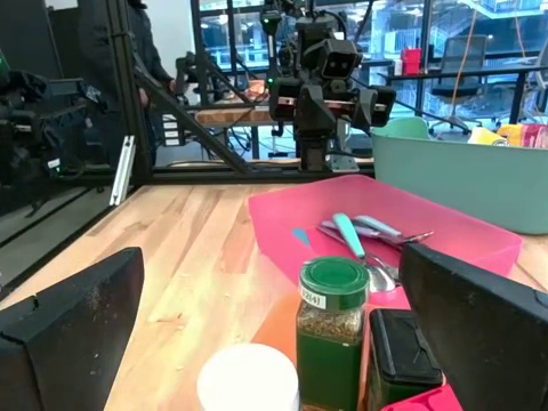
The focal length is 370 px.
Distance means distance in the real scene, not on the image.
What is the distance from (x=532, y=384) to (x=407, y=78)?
12.259 feet

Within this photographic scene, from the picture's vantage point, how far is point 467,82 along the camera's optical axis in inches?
144.48

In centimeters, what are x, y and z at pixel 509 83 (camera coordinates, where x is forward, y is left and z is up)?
(364.7, -222.1, 115.0)

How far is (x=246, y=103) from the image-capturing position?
1711mm

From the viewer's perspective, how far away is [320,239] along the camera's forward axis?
0.511m

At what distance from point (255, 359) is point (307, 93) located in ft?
1.383

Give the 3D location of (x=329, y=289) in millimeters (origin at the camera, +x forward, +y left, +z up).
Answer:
(224, -32, -50)

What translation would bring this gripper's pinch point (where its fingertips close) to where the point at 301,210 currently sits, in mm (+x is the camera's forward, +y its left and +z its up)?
(415, -35, 11)

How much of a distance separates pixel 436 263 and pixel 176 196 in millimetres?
653

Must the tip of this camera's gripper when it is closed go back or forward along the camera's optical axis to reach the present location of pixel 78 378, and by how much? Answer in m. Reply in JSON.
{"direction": "back", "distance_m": 0.040}

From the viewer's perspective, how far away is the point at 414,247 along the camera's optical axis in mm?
106

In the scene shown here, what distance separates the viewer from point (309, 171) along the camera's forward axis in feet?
2.410

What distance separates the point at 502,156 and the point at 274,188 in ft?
1.242

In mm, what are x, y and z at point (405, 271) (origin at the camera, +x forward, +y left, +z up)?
(108, -37, -19)

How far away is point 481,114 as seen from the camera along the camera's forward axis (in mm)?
3749

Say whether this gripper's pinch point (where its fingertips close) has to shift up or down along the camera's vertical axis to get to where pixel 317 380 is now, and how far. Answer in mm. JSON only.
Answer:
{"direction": "down", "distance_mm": 97}

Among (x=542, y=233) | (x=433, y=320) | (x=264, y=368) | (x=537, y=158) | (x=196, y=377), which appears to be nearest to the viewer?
(x=433, y=320)

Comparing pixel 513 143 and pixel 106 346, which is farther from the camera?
pixel 513 143

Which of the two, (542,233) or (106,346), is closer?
(106,346)

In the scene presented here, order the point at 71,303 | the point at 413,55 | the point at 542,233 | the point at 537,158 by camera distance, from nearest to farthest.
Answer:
1. the point at 71,303
2. the point at 537,158
3. the point at 542,233
4. the point at 413,55

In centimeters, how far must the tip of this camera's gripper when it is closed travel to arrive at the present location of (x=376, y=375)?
12.8

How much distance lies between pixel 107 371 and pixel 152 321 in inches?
12.04

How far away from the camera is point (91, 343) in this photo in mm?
75

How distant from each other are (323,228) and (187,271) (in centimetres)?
19.8

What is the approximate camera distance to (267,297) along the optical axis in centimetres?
39.8

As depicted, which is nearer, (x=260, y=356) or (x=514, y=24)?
(x=260, y=356)

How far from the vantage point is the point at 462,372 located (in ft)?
0.283
